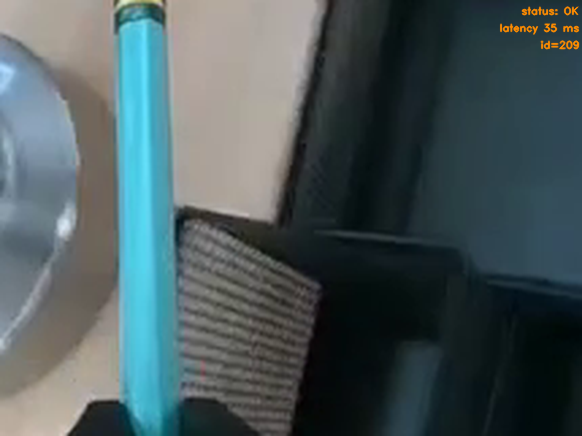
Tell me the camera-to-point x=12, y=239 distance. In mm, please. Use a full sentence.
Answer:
Point x=12, y=239 sits 262mm from the camera.
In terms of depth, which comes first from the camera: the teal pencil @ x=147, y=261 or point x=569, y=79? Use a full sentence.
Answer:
Comparing the teal pencil @ x=147, y=261 with point x=569, y=79, the nearer to the camera is the teal pencil @ x=147, y=261.
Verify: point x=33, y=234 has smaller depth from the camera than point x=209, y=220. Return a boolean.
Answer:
false
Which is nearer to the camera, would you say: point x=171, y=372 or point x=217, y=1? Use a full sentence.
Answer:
Of the two, point x=171, y=372 and point x=217, y=1, the one nearest the camera is point x=171, y=372.
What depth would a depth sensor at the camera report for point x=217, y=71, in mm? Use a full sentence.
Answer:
The range from the camera to point x=217, y=71 is 289mm.
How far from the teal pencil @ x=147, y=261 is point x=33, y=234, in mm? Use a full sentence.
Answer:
Going straight from point x=33, y=234 to the teal pencil @ x=147, y=261 covers 171mm.
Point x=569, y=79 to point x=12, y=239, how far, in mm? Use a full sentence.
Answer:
The direct distance between point x=569, y=79 and point x=12, y=239 works out to 160mm.
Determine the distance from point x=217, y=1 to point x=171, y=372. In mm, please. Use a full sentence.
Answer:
A straight line from point x=217, y=1 to point x=171, y=372 would be 216mm long.
